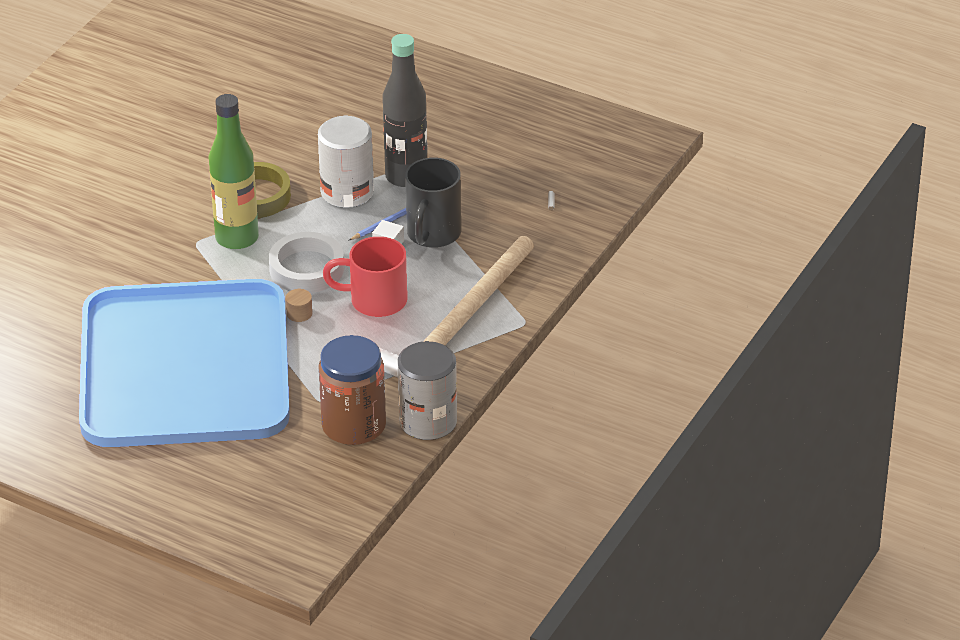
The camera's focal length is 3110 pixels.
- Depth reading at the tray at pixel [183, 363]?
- 4.07 m.
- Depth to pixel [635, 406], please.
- 5.03 m.
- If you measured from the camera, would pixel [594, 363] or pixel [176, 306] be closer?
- Pixel [176, 306].
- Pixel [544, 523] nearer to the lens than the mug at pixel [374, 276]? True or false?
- False.
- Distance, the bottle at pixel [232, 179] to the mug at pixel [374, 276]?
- 0.24 m.
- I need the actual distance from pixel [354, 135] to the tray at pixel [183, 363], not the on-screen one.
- 0.42 m.
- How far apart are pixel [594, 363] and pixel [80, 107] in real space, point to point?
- 1.05 m.
